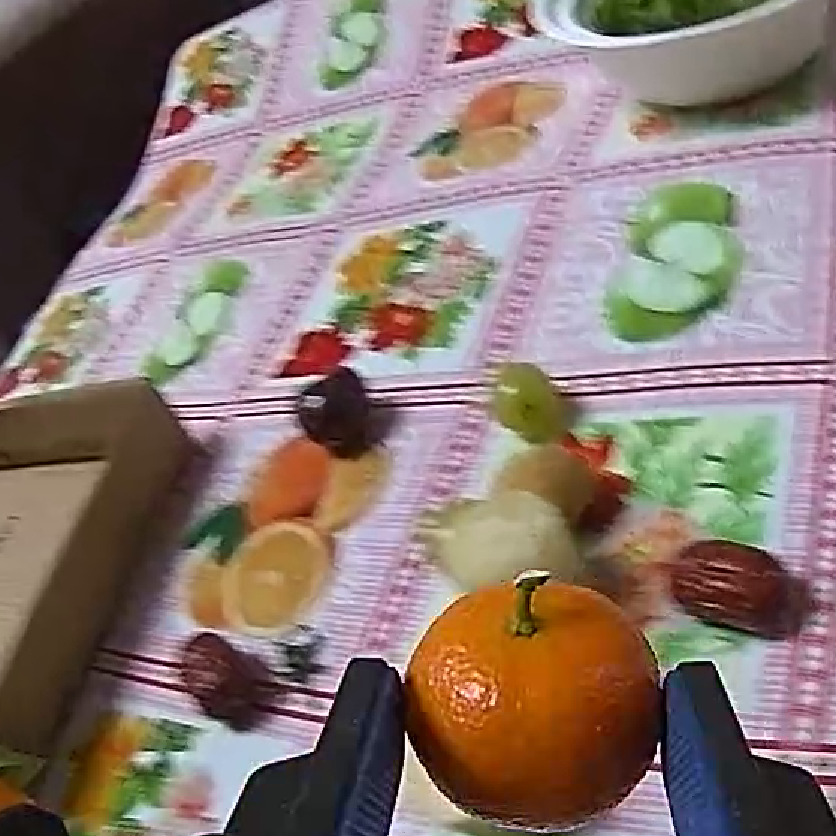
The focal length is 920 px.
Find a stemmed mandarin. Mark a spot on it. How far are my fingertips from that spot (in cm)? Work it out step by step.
Where the fingertips would meet: at (533, 703), depth ≈ 12.9 cm
Stemmed mandarin: at (533, 723), depth ≈ 11.6 cm
Forward = object depth - fingertip depth = 11.6 - 12.9 = -1.3 cm
Right of the fingertips ≈ 0.0 cm
Down from the fingertips ≈ -0.1 cm
Distance = √(forward² + right² + down²) = √((-1.3)² + 0.0² + (-0.1)²) = 1.3 cm
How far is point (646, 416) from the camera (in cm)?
28.0
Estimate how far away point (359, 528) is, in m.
0.294
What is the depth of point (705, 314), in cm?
29.8
